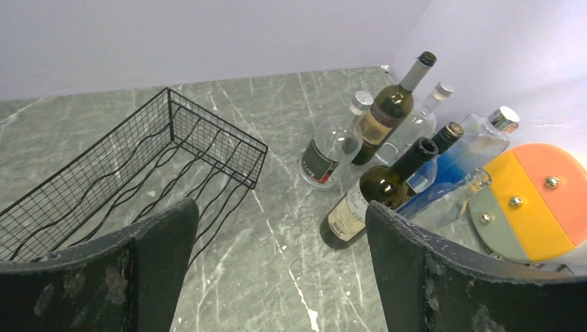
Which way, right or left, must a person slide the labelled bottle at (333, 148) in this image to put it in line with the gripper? left
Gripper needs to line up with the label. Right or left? right
